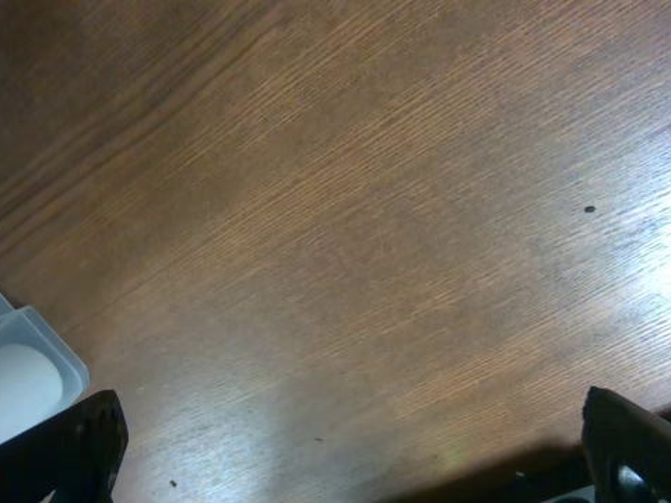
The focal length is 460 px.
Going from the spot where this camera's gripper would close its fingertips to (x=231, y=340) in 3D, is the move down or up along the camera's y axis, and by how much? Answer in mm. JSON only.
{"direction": "down", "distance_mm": 25}

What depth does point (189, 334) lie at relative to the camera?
0.313 meters

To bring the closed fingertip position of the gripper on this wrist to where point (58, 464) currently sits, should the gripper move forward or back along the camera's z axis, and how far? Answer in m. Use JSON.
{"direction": "back", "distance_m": 0.017}

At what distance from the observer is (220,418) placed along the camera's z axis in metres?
0.331

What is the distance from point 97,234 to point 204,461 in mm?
188

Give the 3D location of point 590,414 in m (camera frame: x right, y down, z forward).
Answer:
(0.050, 0.032, 0.087)

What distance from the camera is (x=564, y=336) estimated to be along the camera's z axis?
268 millimetres

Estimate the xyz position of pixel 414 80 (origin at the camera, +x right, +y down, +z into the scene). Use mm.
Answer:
(42, -90, 238)

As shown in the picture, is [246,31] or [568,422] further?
[568,422]

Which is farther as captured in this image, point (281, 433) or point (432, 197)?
point (281, 433)

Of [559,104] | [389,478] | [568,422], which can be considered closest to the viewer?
[559,104]

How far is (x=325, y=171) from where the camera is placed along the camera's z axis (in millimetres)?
261

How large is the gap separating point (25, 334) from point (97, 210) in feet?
0.381

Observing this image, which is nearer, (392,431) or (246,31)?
(246,31)

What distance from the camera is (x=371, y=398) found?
11.96 inches

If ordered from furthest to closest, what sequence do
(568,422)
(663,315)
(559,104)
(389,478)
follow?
(389,478)
(568,422)
(663,315)
(559,104)

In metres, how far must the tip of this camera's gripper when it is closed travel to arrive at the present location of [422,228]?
0.180

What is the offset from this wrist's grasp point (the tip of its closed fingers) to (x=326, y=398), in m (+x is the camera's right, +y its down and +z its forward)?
(-0.008, 0.066, 0.215)

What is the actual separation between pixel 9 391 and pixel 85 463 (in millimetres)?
266

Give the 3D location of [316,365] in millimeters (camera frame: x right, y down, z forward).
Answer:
(-12, 76, 303)

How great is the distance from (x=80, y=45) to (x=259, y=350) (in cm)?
21.4

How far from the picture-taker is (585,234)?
248 mm

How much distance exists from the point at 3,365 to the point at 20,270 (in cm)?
6.5

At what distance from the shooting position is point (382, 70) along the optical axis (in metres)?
0.239

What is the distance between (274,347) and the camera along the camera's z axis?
0.304 meters

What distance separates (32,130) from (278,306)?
189 mm

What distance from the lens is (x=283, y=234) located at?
278mm
